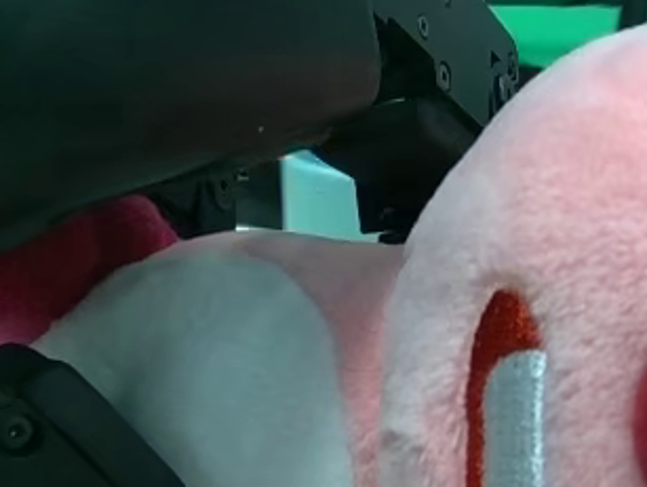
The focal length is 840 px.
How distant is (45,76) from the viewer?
66 mm

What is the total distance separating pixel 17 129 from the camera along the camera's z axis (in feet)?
0.217

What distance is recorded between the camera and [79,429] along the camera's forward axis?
0.271ft

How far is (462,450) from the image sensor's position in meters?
0.077

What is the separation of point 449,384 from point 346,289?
0.76 inches

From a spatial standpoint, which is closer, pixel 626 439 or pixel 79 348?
pixel 626 439

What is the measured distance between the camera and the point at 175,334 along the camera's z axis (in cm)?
9.6

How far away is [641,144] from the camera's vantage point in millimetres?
73

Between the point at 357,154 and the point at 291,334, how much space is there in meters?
0.035

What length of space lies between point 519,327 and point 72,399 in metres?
0.044

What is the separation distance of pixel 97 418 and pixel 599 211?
0.172 ft

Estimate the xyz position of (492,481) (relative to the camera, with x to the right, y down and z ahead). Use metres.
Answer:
(0.015, 0.022, 0.074)

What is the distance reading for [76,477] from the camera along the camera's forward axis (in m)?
0.081

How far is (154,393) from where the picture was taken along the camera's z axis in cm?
9.4

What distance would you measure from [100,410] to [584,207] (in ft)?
0.168

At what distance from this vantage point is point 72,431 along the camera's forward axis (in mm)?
82

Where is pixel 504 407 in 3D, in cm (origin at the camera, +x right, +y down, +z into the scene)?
(1.6, 1.5, 7.4)

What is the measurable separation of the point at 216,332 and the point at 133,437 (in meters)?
0.015

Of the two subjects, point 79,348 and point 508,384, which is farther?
point 79,348

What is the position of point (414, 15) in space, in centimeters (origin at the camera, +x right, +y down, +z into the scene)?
(1.2, -3.0, 11.4)
